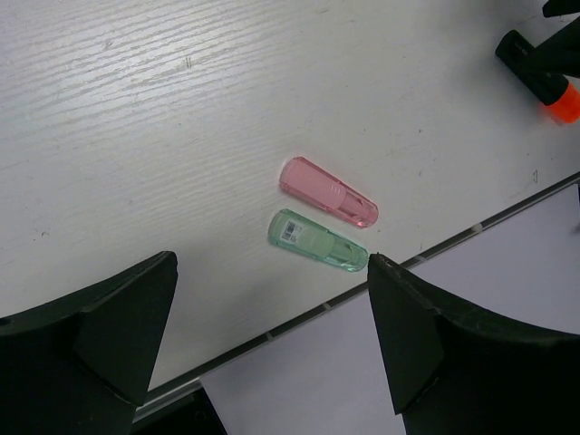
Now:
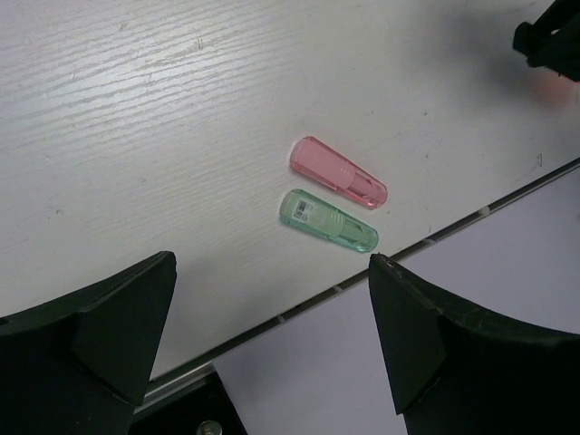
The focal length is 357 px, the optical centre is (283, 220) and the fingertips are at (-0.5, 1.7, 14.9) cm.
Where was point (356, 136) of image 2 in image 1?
[348, 155]
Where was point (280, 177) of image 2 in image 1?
[270, 196]
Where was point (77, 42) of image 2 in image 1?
[61, 61]
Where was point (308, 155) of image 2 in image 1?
[298, 176]
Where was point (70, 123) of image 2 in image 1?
[54, 145]
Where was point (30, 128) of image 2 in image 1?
[13, 150]
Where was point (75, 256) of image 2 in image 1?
[62, 277]
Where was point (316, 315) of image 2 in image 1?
[307, 331]
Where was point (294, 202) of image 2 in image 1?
[283, 223]
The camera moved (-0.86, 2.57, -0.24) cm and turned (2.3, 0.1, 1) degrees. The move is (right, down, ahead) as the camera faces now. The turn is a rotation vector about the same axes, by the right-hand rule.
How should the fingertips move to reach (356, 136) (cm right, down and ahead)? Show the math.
Match in image 1: (348, 155)
Lens distortion: small
With the camera's turn undone = (348, 155) rotated by (-2.3, -0.1, -1) degrees = (346, 169)
Shift in y = 169 − 136 = 33 px
Pixels from centre = 169 − 220 = -51 px
Depth = (focal length × move down − pixels from centre × move ahead) ÷ shift = (357 × 2.57 − (-51) × (-0.24)) ÷ 33 = (917.49 − 12.24) ÷ 33 = 905.25 ÷ 33 = 27.4 cm
Right of the camera = (x − centre x) × depth ÷ focal length = (356 − 283) × 27.4 ÷ 357 = 5.6 cm
Down from the camera = (y − centre y) × depth ÷ focal length = (136 − 220) × 27.4 ÷ 357 = -6.4 cm
Offset = (right, down, depth) − fingertips = (5.6, -6.4, 27.4) − (-0.5, 1.7, 14.9) = (6.1, -8.1, 12.5) cm
Would closing now pinch that exact spot? no
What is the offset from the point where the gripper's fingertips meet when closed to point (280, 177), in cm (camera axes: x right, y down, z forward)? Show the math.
Match in image 1: (270, 196)
Lens distortion: small
With the camera's turn undone = (270, 196) rotated by (-2.3, -0.1, -1) degrees = (269, 211)
Shift in y = 211 − 177 = 34 px
Pixels from centre = 211 − 220 = -9 px
Depth = (focal length × move down − pixels from centre × move ahead) ÷ shift = (357 × 2.57 − (-9) × (-0.24)) ÷ 34 = (917.49 − 2.16) ÷ 34 = 915.33 ÷ 34 = 26.9 cm
Right of the camera = (x − centre x) × depth ÷ focal length = (280 − 283) × 26.9 ÷ 357 = -0.2 cm
Down from the camera = (y − centre y) × depth ÷ focal length = (177 − 220) × 26.9 ÷ 357 = -3.2 cm
Offset = (right, down, depth) − fingertips = (-0.2, -3.2, 26.9) − (-0.5, 1.7, 14.9) = (0.3, -4.9, 12.0) cm
Would closing now pinch that exact spot? no
